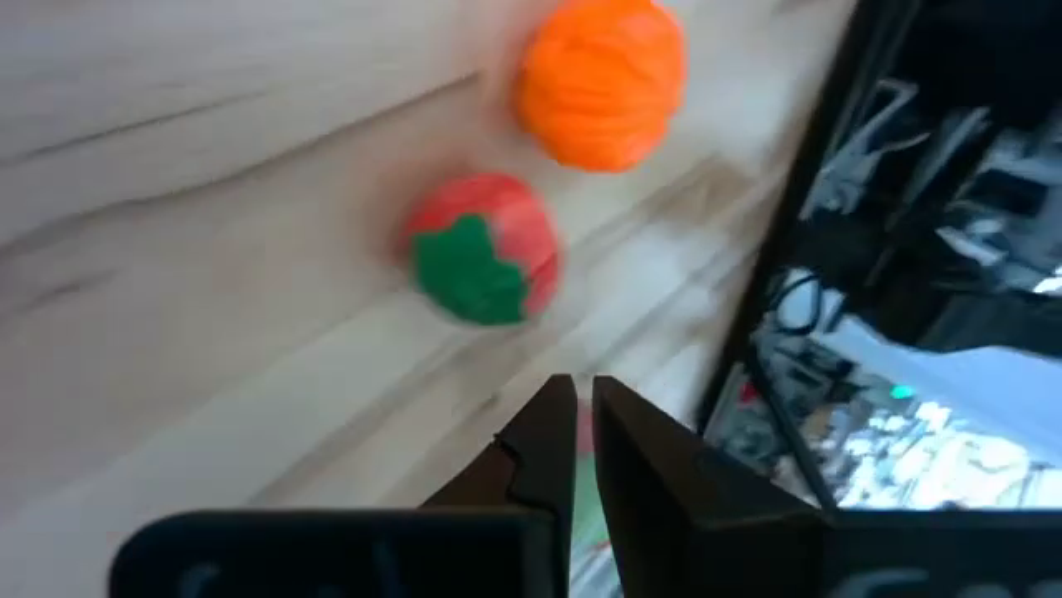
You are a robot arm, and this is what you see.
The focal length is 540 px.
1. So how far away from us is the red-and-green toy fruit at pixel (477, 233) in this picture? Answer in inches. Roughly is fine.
5 inches
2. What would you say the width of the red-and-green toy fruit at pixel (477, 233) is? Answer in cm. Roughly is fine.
4 centimetres
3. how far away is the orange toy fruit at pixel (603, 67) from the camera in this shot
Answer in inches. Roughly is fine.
5 inches
